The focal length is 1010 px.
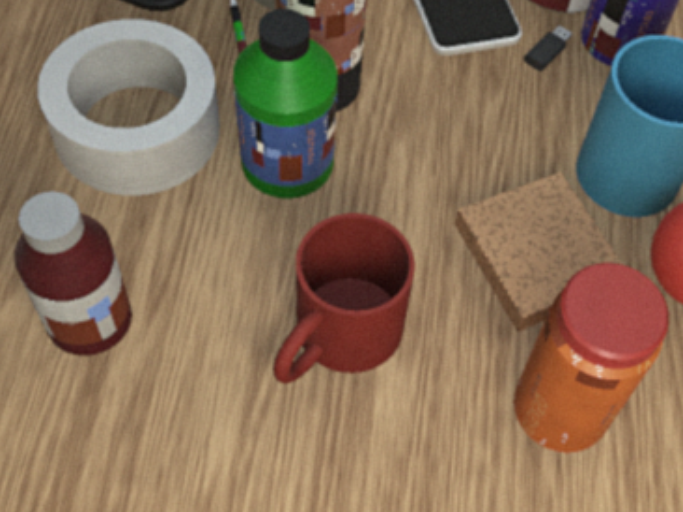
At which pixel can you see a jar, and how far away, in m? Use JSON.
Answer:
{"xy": [590, 355], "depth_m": 0.492}

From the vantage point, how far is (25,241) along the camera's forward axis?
0.550 meters

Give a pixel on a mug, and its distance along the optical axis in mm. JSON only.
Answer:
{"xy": [650, 150], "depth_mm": 625}

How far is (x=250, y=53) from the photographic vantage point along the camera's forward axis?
612 millimetres

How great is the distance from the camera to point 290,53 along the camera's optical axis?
0.590 meters

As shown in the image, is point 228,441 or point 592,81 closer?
point 228,441

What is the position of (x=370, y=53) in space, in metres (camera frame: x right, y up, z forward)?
(0.022, 0.151, 0.757)

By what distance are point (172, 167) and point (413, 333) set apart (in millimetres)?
192

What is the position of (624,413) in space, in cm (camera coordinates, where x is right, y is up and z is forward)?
(17.4, -9.7, 61.0)

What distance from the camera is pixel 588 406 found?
531 mm

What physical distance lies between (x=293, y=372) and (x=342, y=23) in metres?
0.228

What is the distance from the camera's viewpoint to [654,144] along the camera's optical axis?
620 mm

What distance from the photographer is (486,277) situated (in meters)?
0.656

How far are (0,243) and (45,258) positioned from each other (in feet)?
0.431

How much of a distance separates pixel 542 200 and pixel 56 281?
31.2 cm

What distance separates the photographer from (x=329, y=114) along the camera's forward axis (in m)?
0.634

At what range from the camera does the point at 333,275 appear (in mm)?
642
